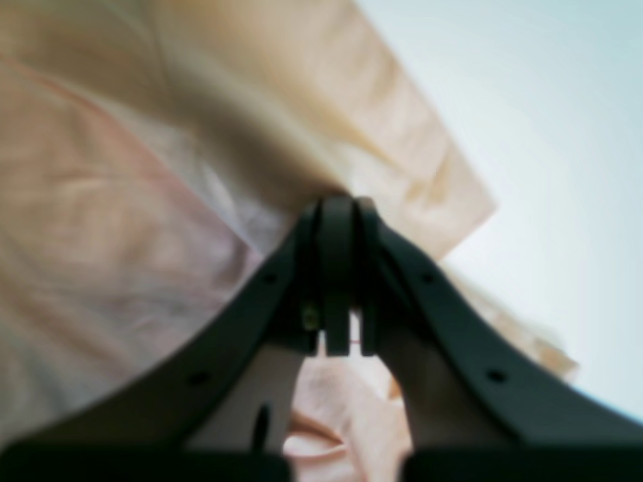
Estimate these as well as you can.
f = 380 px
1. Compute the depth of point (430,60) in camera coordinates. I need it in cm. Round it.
Roughly 18 centimeters from the viewpoint.
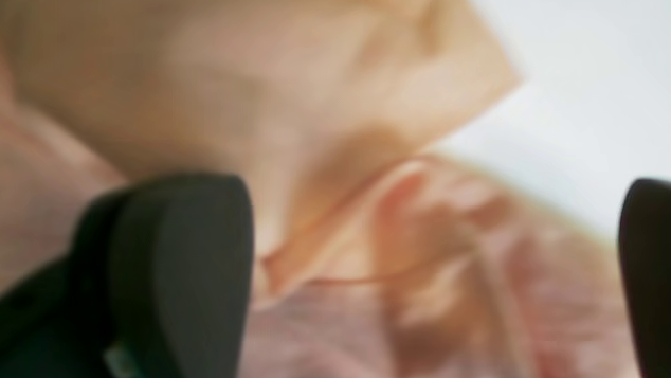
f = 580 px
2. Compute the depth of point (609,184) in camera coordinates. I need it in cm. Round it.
Roughly 18 centimeters from the viewpoint.
